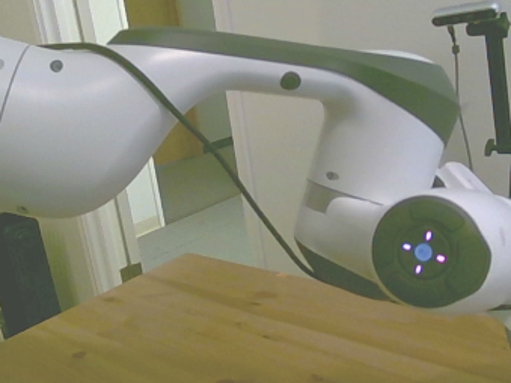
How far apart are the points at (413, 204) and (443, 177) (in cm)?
18.6
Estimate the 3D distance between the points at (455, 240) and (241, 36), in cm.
19.1
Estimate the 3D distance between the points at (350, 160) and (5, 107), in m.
0.23
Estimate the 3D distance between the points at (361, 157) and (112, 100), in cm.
17.5
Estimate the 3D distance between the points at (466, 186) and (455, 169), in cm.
2.3
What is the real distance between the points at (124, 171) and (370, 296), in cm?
19.7
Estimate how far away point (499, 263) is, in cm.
35.3
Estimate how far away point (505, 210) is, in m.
0.39
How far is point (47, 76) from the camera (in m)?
0.35
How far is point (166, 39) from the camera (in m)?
0.38
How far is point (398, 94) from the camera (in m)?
0.41
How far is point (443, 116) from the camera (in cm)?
42.2
